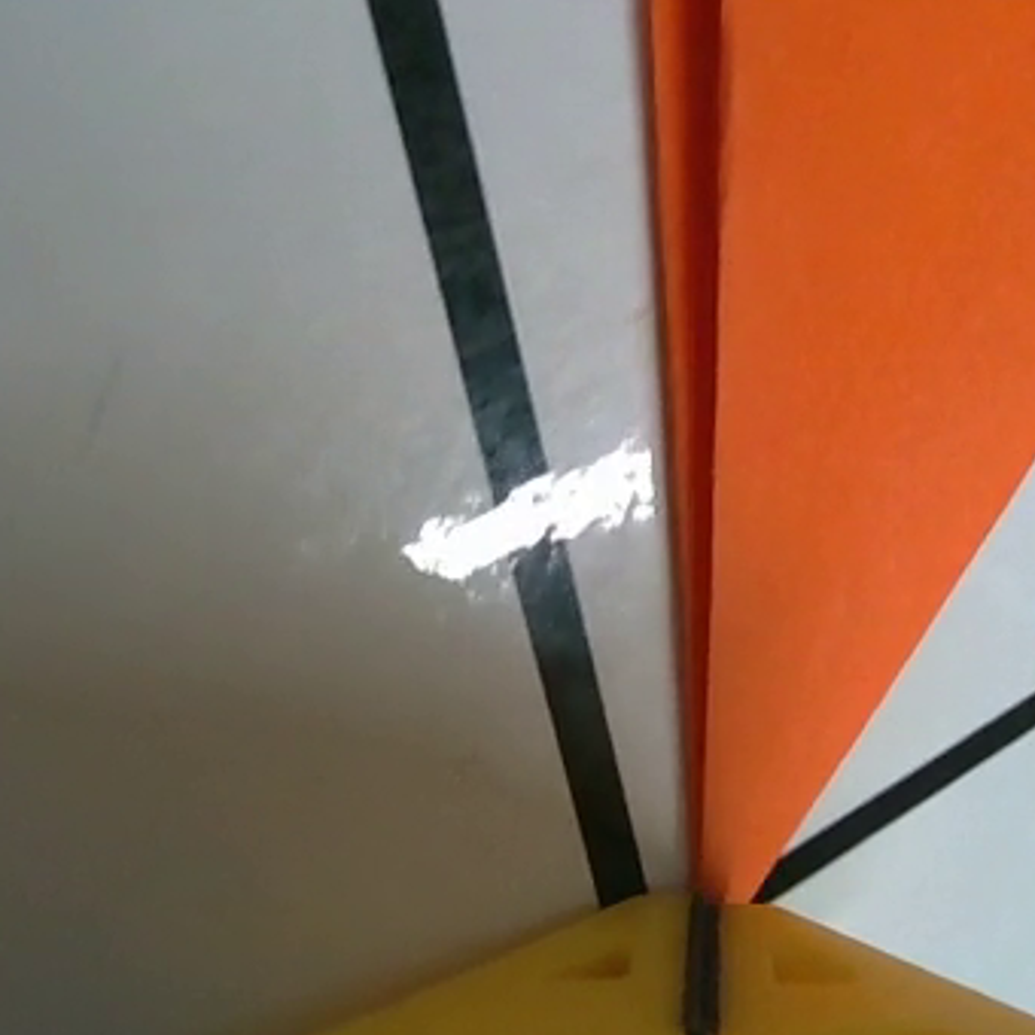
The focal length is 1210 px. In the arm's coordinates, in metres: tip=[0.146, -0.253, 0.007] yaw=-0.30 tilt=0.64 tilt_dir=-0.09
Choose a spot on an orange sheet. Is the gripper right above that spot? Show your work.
Orange sheet: pixel (1018, 4)
Spot straight below the gripper: (695, 952)
Error right in the image ≈ 0.027 m
Error up in the image ≈ 0.069 m
Image right, in the arm's axes = (cos(yaw), sin(yaw)) = (cos(-0.30), sin(-0.30)) = (0.955, -0.296)
Image up, in the arm's axes = (-sin(yaw), cos(yaw)) = (0.296, 0.955)
Move = error right * image right + error up * image up = 0.027 * (0.955, -0.296) + 0.069 * (0.296, 0.955) = (0.046, 0.058) m
Goal = tip + move = (0.146, -0.253) + (0.046, 0.058) = (0.192, -0.195) m
Distance to move = sqrt(0.046^2 + 0.058^2) = 0.074 m
Lined up (within 0.02 m)? 0.074 >= 0.02, so no
